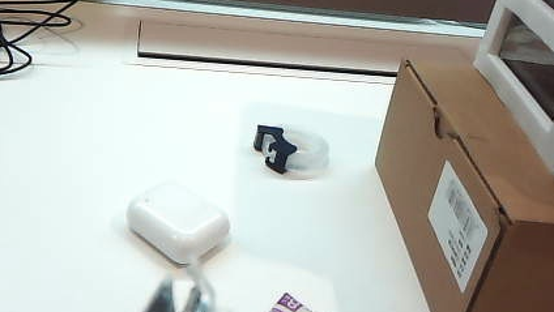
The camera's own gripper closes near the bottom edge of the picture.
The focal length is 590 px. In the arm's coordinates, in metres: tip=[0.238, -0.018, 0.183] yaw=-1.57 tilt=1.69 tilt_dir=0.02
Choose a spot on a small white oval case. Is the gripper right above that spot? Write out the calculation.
Small white oval case: at (178, 222)
Spot straight below the gripper: below the image
Gap right in the image ≈ -0.012 m
Gap up in the image ≈ 0.203 m
Image right, in the arm's axes = (cos(yaw), sin(yaw)) = (cos(-1.57), sin(-1.57)) = (0.001, -1.000)
Image up, in the arm's axes = (-sin(yaw), cos(yaw)) = (1.000, 0.001)
Move = gap right * image right + gap up * image up = -0.012 * (0.001, -1.000) + 0.203 * (1.000, 0.001) = (0.203, 0.012) m
Target = tip + move = (0.238, -0.018) + (0.203, 0.012) = (0.441, -0.006) m
Distance to move = sqrt(0.203^2 + 0.012^2) = 0.203 m
Lined up (within 0.02 m)? 0.203 >= 0.02, so no
